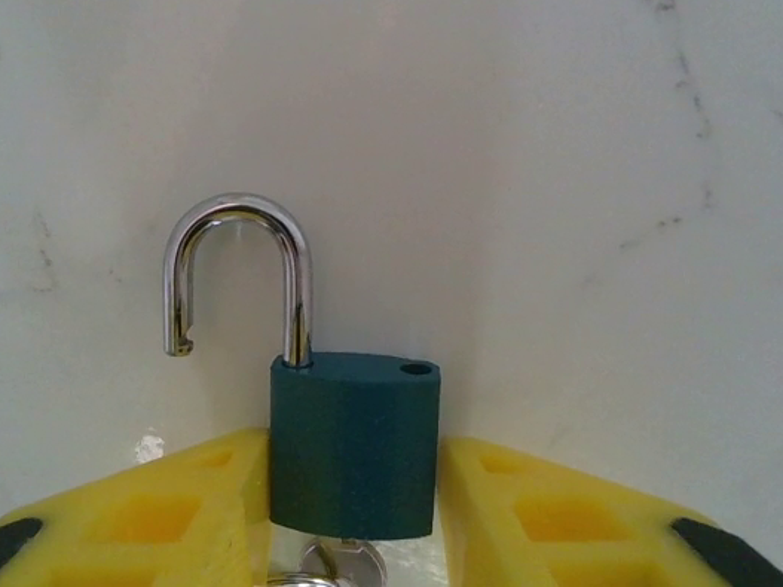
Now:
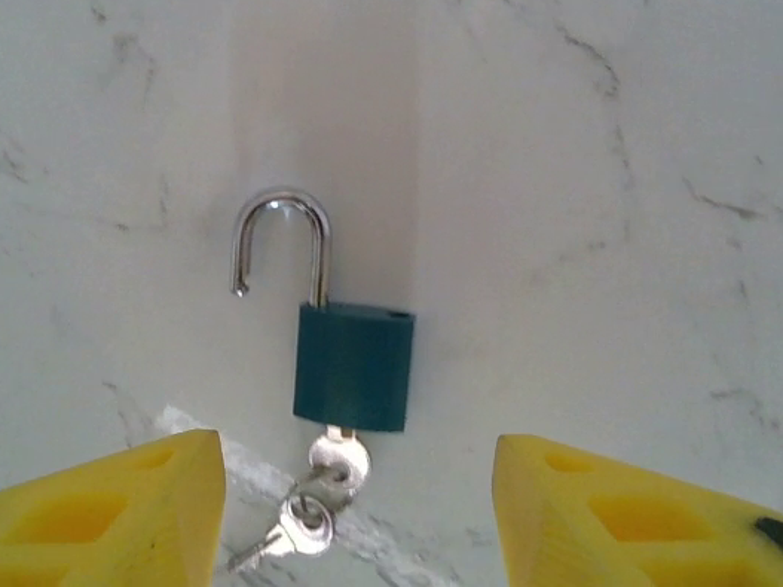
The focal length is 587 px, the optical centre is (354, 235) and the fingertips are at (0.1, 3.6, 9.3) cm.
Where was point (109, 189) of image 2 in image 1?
out of view
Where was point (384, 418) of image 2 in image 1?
[403, 521]
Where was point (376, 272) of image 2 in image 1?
[376, 301]
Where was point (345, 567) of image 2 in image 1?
out of view
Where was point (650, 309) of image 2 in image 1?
[749, 298]
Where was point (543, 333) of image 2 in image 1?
[610, 352]
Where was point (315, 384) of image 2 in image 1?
[301, 479]
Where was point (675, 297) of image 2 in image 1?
[781, 276]
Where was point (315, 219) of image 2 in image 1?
[284, 235]
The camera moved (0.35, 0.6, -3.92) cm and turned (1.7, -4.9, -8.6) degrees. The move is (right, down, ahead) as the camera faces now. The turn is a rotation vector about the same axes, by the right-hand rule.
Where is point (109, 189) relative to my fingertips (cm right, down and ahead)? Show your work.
In image 1: out of view, so can't triangulate
Estimated depth ≈ 13.3 cm
Right of the camera = (x − centre x) × depth / focal length = (109 − 354) × 13.3 / 587 = -5.6 cm
Down from the camera = (y − centre y) × depth / focal length = (189 − 235) × 13.3 / 587 = -1.0 cm
From the fingertips = (right, down, depth) − fingertips = (-5.6, -1.0, 13.3) − (0.1, 3.6, 9.3) = (-5.7, -4.6, 4.0) cm
Between the fingers? no
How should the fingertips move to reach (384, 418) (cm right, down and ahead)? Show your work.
In image 1: (403, 521)
Lens distortion: small
With the camera's turn undone = (403, 521) rotated by (-1.7, 4.9, 8.6) degrees = (409, 553)
Parallax in y = 553 − 418 = 135 px
Pixels from centre = 553 − 235 = 318 px
Depth = (focal length × move down − pixels from centre × move ahead) / parallax = (587 × 0.6 − 318 × (-3.92)) / 135 = (352.2 − (-1246.56)) / 135 = 1598.76 / 135 = 11.8 cm
Right of the camera = (x − centre x) × depth / focal length = (384 − 354) × 11.8 / 587 = 0.6 cm
Down from the camera = (y − centre y) × depth / focal length = (418 − 235) × 11.8 / 587 = 3.7 cm
From the fingertips = (right, down, depth) − fingertips = (0.6, 3.7, 11.8) − (0.1, 3.6, 9.3) = (0.5, 0.1, 2.5) cm
Between the fingers? no
